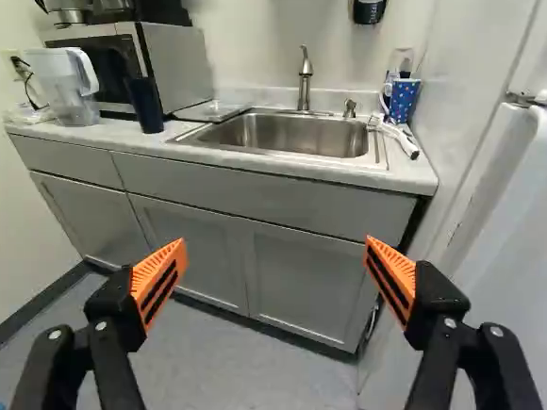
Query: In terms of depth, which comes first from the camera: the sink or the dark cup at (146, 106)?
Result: The dark cup
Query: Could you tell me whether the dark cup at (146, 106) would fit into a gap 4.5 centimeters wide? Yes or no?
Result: No
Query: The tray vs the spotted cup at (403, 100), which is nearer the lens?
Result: The spotted cup
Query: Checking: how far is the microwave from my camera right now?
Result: 87.0 centimeters
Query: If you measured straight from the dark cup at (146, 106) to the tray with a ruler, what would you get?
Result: 28.2 centimeters
